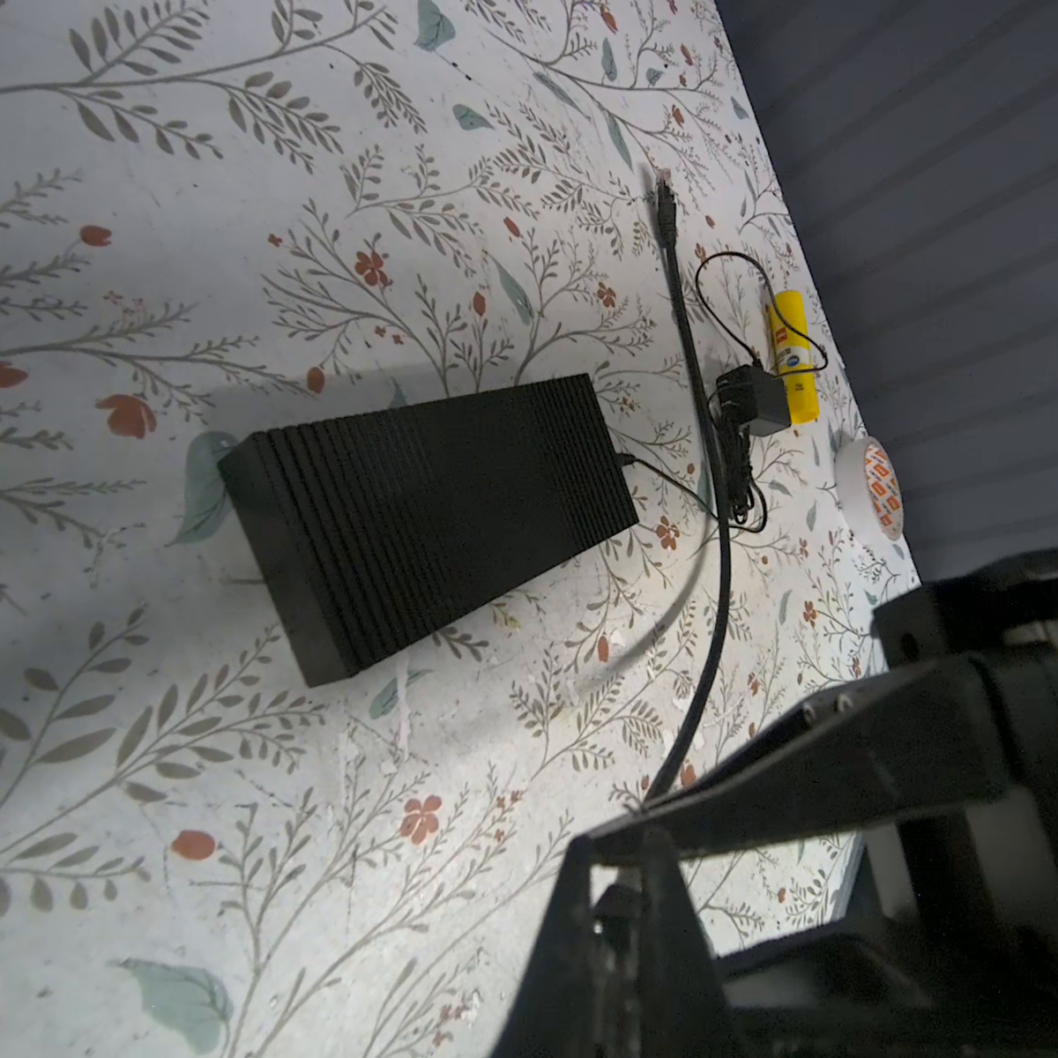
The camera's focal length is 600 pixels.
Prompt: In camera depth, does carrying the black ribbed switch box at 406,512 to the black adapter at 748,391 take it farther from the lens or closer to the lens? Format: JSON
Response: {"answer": "farther"}

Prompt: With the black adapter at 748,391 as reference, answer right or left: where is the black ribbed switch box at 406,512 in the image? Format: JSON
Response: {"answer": "left"}

